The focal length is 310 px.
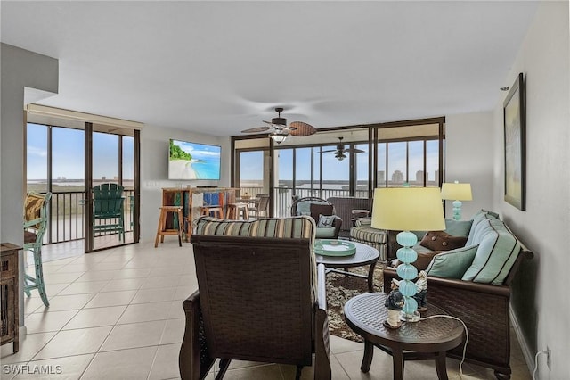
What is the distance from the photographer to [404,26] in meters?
2.18

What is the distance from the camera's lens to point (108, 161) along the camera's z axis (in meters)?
5.70

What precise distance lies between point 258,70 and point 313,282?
222 cm

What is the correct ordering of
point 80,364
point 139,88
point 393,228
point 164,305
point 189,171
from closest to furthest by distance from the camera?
1. point 393,228
2. point 80,364
3. point 164,305
4. point 139,88
5. point 189,171

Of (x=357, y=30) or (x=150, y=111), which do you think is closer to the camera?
(x=357, y=30)

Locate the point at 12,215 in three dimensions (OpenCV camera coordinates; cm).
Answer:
(-215, 20, 244)

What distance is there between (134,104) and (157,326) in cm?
317

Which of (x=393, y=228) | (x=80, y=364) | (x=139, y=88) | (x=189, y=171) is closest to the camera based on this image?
(x=393, y=228)

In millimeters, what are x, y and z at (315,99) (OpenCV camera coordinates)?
(409, -1202, 4121)

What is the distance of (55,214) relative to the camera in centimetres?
639

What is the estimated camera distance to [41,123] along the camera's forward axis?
571 centimetres

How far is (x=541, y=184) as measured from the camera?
1842mm

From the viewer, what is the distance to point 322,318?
150 cm

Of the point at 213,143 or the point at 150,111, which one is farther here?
the point at 213,143

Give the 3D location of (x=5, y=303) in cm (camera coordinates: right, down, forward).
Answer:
(-192, 78, 213)

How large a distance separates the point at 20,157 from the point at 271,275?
2381 mm

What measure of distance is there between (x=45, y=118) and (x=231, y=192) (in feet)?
12.1

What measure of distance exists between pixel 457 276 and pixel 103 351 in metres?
2.53

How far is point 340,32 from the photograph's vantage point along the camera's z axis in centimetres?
226

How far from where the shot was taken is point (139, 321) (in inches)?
105

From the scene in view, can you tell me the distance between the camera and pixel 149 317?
2764 mm

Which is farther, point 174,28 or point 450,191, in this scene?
point 450,191

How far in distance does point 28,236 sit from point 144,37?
7.20 ft
